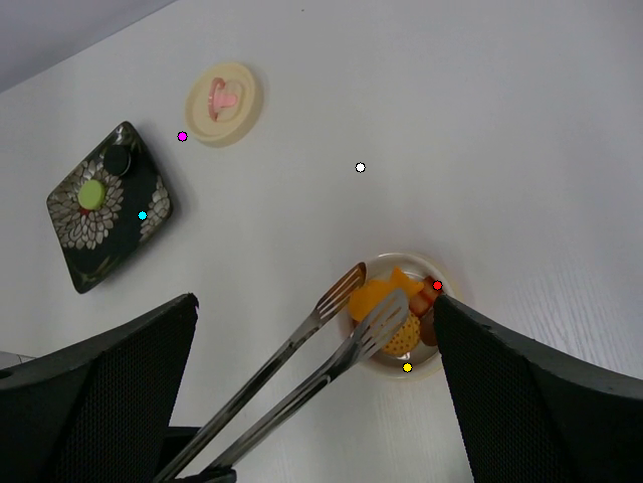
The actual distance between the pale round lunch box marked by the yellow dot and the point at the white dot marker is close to 219 mm.
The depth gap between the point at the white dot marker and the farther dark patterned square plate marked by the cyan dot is 98 mm.
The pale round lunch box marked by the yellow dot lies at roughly 355 mm from the camera.
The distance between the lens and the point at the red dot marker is 355 mm.
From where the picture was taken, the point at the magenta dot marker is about 554 mm away.
